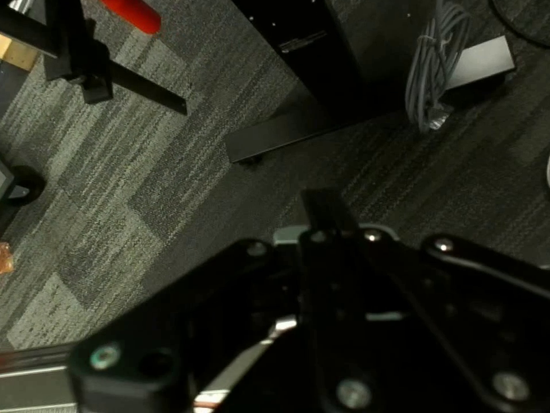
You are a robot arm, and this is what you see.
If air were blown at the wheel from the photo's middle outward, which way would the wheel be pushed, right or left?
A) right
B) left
B)

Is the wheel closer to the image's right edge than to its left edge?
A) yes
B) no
B)

